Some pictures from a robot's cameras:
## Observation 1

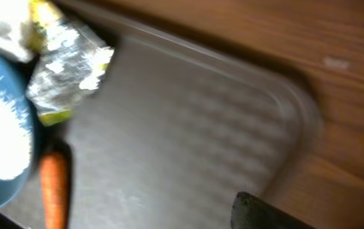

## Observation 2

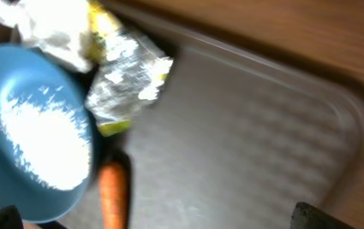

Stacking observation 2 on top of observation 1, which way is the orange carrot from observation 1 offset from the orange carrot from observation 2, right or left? left
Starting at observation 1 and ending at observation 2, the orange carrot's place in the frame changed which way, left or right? right
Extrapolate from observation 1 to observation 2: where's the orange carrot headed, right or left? right
